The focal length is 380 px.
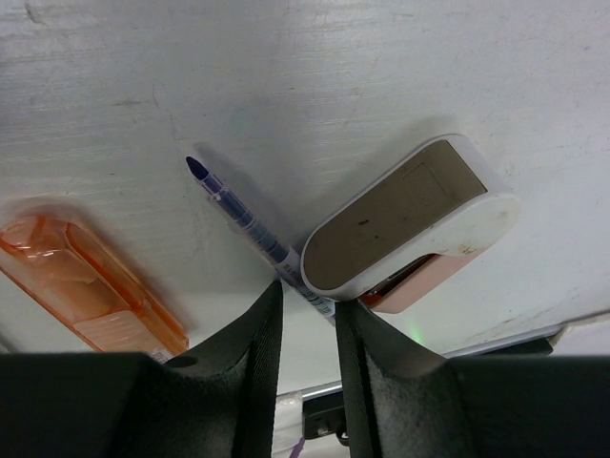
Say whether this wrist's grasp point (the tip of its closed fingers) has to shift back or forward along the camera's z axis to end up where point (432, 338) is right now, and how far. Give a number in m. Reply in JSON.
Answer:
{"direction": "forward", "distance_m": 0.087}

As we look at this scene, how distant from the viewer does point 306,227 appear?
12.5cm

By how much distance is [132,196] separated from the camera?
0.324 ft

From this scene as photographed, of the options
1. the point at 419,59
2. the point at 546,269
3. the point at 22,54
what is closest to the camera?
the point at 22,54

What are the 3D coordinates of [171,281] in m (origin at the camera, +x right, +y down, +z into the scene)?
(-0.049, 0.016, 0.128)

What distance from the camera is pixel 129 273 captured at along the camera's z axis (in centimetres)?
11.8

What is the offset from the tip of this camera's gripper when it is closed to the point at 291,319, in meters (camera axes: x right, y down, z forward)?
(-0.008, 0.020, 0.021)

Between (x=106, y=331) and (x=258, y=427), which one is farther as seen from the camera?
(x=106, y=331)

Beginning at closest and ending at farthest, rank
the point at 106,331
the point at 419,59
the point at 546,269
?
the point at 419,59 → the point at 106,331 → the point at 546,269

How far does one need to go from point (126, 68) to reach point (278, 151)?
0.040 m

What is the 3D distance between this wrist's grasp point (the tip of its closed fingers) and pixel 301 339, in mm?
53

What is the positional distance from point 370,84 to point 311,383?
20.0cm

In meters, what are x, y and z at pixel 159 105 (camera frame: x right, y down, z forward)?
(-0.034, -0.029, 0.083)

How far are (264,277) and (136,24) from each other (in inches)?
3.60

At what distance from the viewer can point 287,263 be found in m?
0.123

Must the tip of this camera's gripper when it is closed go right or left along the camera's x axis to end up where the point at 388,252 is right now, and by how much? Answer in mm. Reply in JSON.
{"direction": "right", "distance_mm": 23}

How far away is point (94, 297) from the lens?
107 millimetres

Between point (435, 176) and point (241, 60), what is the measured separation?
0.059m

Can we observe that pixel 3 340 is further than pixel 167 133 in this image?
Yes

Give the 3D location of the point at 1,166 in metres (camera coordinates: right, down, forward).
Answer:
(-0.070, -0.015, 0.084)

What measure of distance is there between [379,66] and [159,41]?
0.049 m

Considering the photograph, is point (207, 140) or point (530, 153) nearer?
point (207, 140)

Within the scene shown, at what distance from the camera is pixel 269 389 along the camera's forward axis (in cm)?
9.7

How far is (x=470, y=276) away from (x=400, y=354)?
12.3cm

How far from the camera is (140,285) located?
12.3 centimetres

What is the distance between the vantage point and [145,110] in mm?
82

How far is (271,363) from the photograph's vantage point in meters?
0.102
